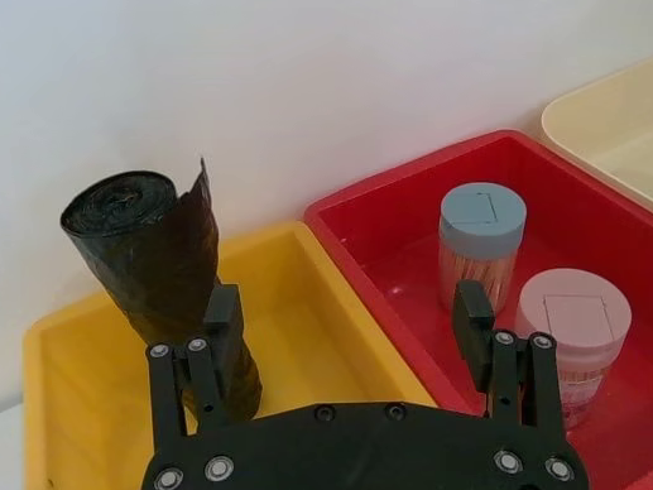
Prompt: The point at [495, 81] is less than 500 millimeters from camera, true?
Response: Yes.

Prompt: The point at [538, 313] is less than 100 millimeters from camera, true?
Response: No.

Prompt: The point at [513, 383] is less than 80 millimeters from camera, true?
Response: No.

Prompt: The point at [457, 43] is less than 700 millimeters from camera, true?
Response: Yes.

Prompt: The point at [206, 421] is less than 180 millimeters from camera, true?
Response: Yes.

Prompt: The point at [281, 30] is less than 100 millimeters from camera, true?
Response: No.

